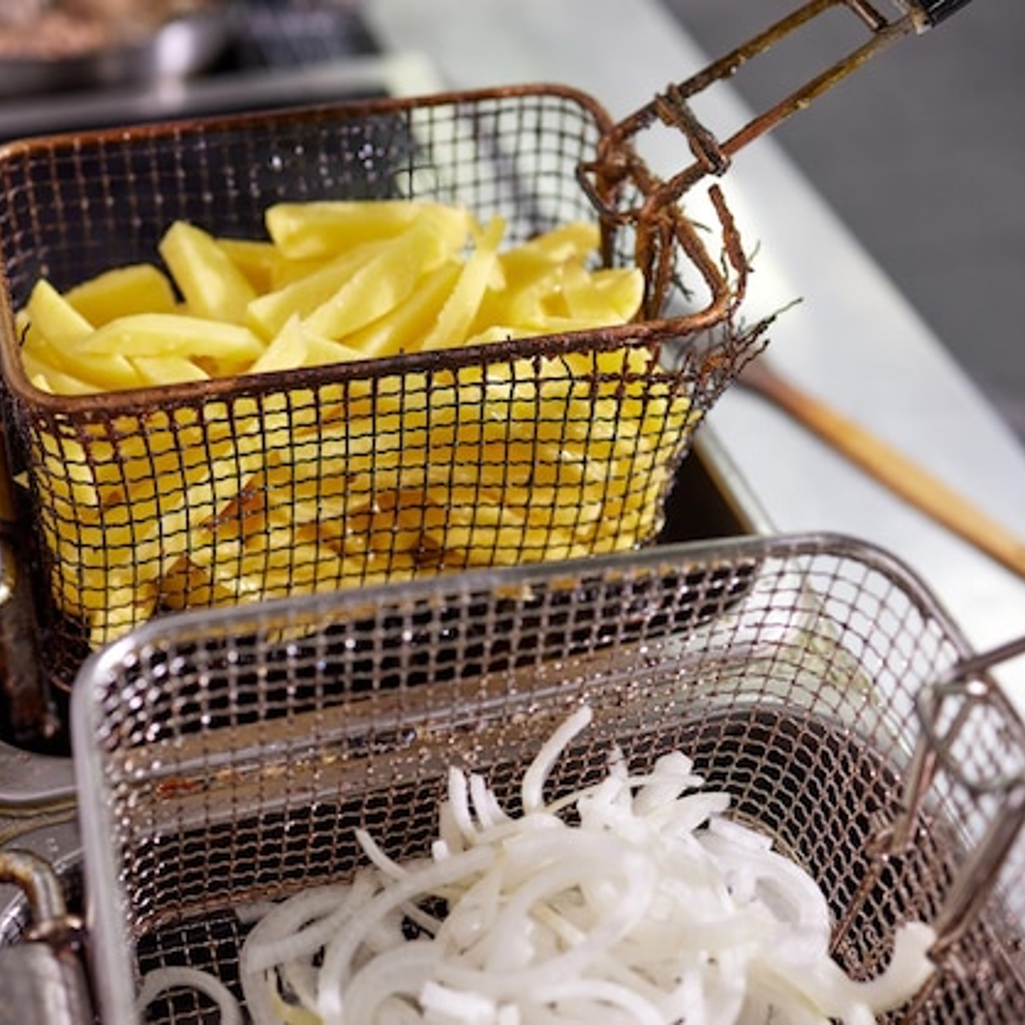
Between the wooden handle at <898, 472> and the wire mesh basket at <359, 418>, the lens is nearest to the wire mesh basket.
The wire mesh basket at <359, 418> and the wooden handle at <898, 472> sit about 31.0 cm from each other.
